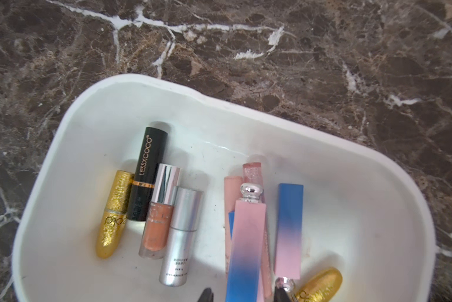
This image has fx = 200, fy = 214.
Tell me if the lipstick @ (151, 153) is on the left or right side of the fingertips as seen in the image.

left

As the camera sees it, how much left or right, up or down, and forward or back does the lipstick @ (151, 153) need to travel to get to the white plastic storage box @ (90, 300)? (in mm) Use signs: + is right and down and forward.

(-31, 103, -30)

